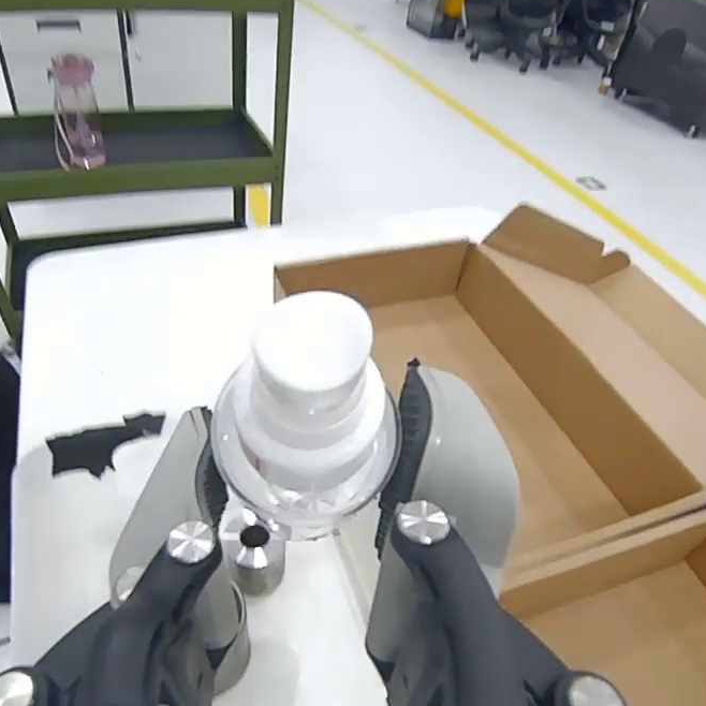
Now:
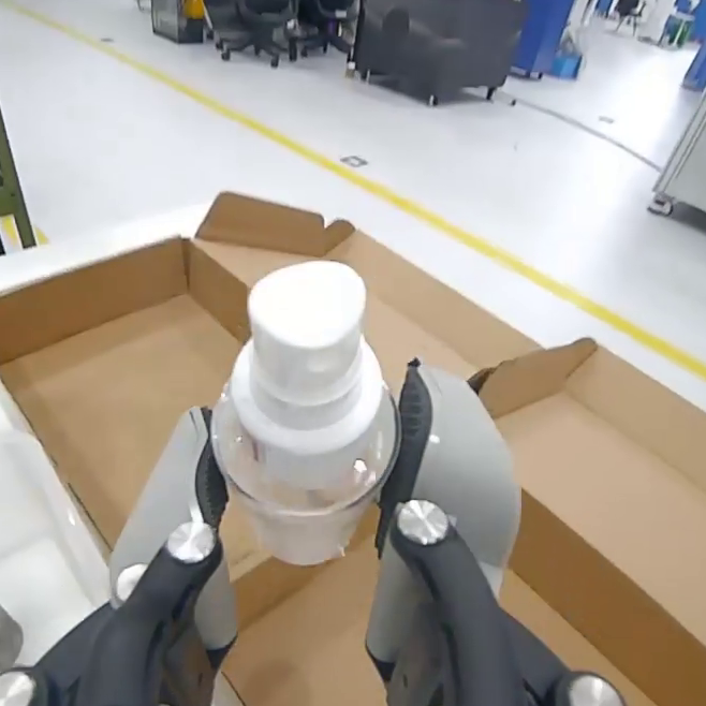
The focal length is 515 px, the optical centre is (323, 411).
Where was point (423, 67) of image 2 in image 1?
[690, 94]
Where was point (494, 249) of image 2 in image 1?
out of view
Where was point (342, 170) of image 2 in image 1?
[577, 190]
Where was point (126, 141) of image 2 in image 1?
[366, 129]
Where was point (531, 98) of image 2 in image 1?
out of view
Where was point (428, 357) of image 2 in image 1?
[701, 418]
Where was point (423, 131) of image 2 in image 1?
[673, 163]
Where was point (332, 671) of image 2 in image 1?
out of view
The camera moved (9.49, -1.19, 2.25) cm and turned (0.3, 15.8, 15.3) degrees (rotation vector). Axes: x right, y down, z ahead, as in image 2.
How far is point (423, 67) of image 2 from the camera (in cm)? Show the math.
Match in image 1: (690, 94)
Lens distortion: too large to triangulate
Depth by eye: about 304.8 cm
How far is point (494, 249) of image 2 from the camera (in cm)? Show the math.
Match in image 1: out of view, so can't triangulate
Depth by eye: about 189.7 cm
